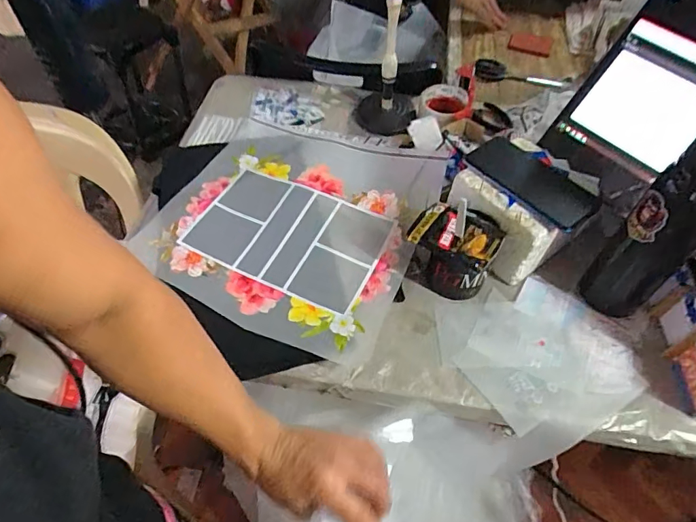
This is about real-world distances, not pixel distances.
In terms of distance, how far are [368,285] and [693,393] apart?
0.404m

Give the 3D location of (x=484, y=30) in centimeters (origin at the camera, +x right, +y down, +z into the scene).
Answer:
(32.0, -54.1, 112.6)

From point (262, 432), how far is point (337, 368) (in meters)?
0.149

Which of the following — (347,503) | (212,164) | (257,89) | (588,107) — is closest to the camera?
(347,503)

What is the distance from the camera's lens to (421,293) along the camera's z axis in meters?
0.661

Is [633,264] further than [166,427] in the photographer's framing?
No

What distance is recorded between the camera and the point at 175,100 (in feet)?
7.135

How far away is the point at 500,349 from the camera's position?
0.605 meters

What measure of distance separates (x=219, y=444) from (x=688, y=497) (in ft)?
4.133

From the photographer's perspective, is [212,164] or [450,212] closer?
[450,212]

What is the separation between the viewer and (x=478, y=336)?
0.617 meters

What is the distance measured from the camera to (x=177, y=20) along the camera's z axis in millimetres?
2138

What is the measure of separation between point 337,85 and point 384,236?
1.433 ft

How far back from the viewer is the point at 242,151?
78.7 centimetres

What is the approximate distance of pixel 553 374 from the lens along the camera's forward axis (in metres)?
0.588

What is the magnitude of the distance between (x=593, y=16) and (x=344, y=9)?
602mm

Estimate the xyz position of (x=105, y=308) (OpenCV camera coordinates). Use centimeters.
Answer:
(-17.0, 3.3, 32.9)

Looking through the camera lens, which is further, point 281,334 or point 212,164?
point 212,164

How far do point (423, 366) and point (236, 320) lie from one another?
0.239 m

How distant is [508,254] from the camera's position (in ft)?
2.053

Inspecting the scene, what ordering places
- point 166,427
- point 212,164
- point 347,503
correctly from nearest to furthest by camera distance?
point 347,503
point 212,164
point 166,427

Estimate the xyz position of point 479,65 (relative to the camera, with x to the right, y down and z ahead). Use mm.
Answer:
(290, -432, 1057)

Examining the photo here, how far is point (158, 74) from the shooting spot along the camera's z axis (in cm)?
215.5
